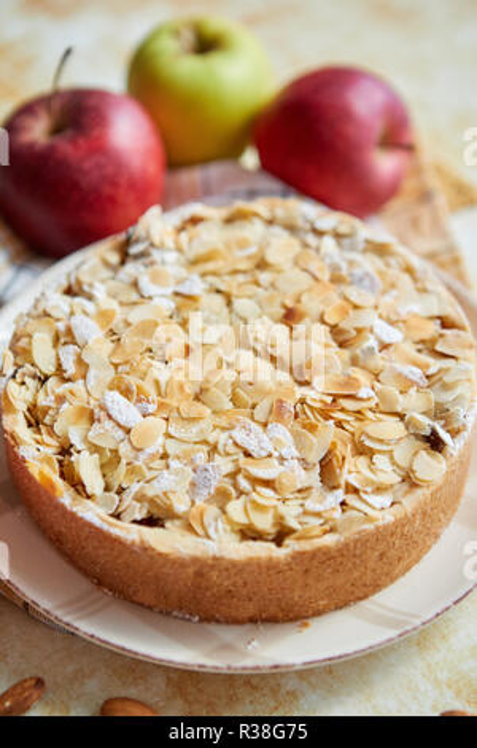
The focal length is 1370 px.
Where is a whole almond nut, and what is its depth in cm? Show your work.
Pixel: (126, 709)
Opposite edges: (102, 705), (156, 712)
Apparent size = √((156 - 102)² + (712 - 705)²) = 54 px
Actual size ≈ 2.0 cm
Distance = focal length · actual size / apparent size = 1370 · 2.0 / 54 = 50.7 cm
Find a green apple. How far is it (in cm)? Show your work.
Pixel: (202, 86)
Opposite edges: (190, 18), (215, 158)
Apparent size = √((215 - 190)² + (158 - 18)²) = 142 px
Actual size ≈ 7.2 cm
Distance = focal length · actual size / apparent size = 1370 · 7.2 / 142 = 69.5 cm
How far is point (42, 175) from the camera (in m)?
0.636
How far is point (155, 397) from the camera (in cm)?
52.2
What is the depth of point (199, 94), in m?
0.685
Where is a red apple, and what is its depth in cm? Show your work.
Pixel: (337, 139)
Opposite edges: (266, 110), (406, 166)
Apparent size = √((406 - 266)² + (166 - 110)²) = 151 px
Actual size ≈ 7.4 cm
Distance = focal length · actual size / apparent size = 1370 · 7.4 / 151 = 67.1 cm
